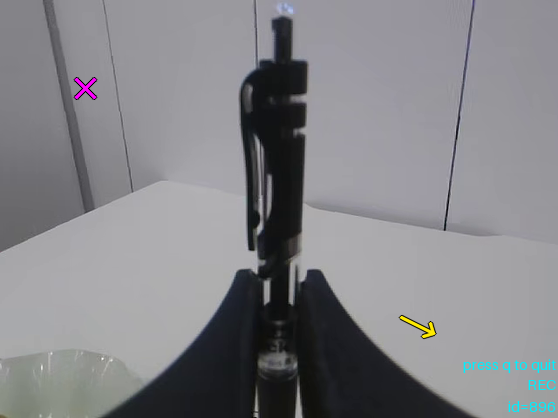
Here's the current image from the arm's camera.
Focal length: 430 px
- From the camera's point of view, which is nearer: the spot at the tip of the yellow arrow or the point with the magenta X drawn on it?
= spot at the tip of the yellow arrow
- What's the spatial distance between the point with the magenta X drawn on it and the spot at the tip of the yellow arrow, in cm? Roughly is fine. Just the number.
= 100
